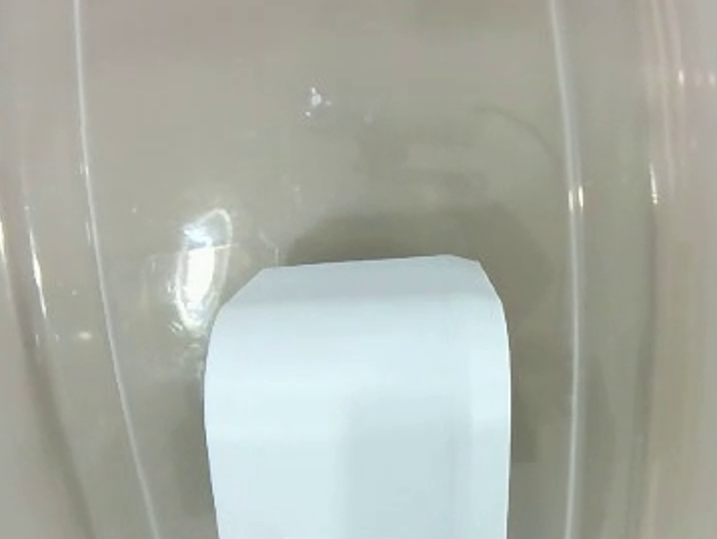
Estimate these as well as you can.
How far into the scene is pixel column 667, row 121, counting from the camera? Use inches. Around 6.3 inches.
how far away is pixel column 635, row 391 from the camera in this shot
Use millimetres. Pixel column 635, row 391 sits about 174 millimetres away.
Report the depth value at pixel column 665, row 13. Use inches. 6.1 inches or so.
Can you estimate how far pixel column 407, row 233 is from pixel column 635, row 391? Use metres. Straight line: 0.070 metres.
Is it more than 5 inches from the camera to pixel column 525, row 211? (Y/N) Y
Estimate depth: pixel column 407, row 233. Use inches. Looks like 6.7 inches.
